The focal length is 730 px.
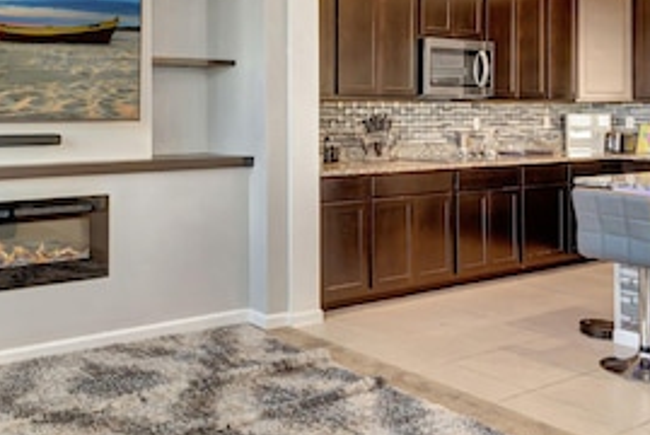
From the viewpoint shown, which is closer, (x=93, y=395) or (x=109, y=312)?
(x=93, y=395)

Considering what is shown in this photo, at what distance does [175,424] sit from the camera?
3.01 meters

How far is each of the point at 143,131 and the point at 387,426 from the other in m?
2.06

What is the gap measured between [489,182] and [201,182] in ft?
8.14

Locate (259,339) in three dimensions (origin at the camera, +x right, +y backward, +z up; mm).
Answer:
(-390, -4234, -666)

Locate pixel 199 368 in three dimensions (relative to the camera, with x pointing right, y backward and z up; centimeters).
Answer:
(-64, -369, -73)

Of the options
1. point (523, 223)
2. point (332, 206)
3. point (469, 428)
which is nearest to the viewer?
point (469, 428)

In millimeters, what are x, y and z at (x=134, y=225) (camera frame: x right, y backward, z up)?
(-1068, -4007, -49)

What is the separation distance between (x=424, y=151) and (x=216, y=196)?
2620 mm

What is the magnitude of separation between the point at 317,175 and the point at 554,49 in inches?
127

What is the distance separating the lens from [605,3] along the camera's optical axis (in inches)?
277

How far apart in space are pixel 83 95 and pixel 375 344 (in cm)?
212

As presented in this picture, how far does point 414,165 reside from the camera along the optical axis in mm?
5499

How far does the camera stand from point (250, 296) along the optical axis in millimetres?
4605

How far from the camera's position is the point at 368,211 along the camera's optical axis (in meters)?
5.07

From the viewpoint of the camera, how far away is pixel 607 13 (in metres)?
7.04

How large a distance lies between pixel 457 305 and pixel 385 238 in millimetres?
639

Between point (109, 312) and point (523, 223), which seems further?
point (523, 223)

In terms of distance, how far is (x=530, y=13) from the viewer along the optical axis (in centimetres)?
656

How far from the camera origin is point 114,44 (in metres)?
3.89

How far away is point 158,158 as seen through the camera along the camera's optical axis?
4248 millimetres

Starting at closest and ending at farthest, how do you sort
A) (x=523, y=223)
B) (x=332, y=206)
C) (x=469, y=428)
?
1. (x=469, y=428)
2. (x=332, y=206)
3. (x=523, y=223)

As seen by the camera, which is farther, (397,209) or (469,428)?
(397,209)
